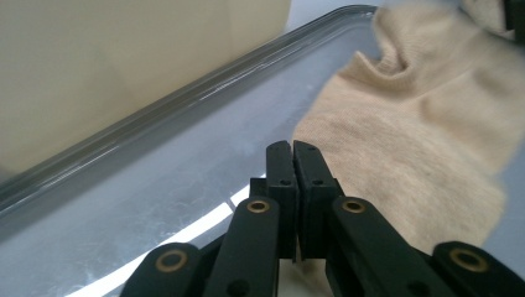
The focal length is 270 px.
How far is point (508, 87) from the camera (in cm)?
13.3
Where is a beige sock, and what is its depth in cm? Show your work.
Pixel: (412, 123)
Edges: (347, 65), (499, 171)
Size in the image = √((499 - 347)² + (171 - 65)²) = 185 px
Physical size ≈ 8.2 cm
Distance = focal length × physical size / size in the image = 270 × 8.2 / 185 = 12.0 cm
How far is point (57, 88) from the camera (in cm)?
9.9
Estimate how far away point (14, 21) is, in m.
0.08
